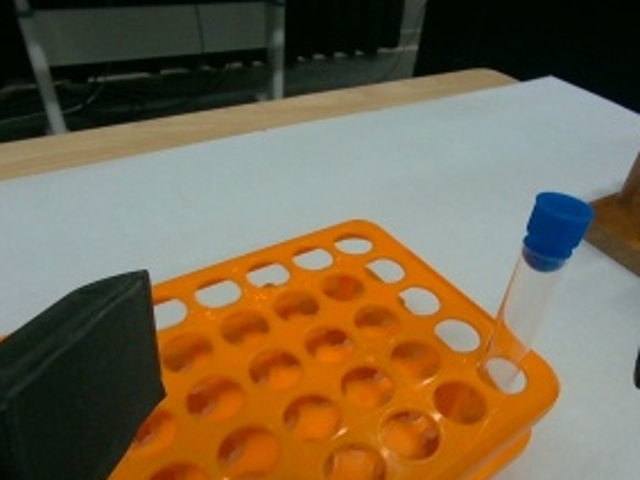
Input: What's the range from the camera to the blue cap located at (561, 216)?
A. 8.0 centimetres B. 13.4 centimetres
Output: B
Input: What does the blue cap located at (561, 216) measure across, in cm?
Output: 1.5 centimetres
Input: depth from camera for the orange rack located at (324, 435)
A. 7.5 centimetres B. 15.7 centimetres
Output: B
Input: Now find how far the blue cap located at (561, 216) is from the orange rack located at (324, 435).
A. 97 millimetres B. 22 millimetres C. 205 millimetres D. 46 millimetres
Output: A
